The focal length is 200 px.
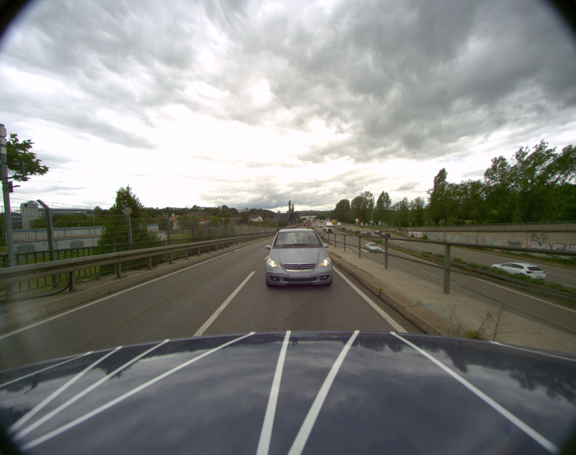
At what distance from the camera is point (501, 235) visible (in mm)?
33409

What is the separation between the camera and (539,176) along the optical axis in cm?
3862

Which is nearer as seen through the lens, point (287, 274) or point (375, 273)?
point (287, 274)

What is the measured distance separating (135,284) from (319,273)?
548 cm

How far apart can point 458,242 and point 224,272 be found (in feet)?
168

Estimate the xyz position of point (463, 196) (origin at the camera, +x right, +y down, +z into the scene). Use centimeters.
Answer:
(4039, -776, 4680)

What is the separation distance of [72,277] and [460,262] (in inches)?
1255

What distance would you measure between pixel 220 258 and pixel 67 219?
7.08 metres

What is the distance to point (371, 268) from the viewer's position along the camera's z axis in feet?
24.0

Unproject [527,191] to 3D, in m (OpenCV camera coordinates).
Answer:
(46.63, -7.49, 39.53)

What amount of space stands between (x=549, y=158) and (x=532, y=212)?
1413cm

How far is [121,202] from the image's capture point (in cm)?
1087

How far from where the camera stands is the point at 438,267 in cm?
2509

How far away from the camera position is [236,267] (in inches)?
361

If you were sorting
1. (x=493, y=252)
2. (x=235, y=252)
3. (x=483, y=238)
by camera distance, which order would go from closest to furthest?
(x=235, y=252) → (x=493, y=252) → (x=483, y=238)

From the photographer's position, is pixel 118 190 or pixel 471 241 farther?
pixel 471 241

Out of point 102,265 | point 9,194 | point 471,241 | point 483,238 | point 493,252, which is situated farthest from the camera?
point 471,241

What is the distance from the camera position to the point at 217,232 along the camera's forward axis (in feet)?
55.0

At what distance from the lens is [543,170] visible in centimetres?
3789

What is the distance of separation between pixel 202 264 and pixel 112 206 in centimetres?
566

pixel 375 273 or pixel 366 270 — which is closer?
pixel 375 273

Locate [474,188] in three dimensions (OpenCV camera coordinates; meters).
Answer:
(41.90, -9.32, 45.63)

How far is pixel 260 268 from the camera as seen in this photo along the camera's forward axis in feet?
28.7
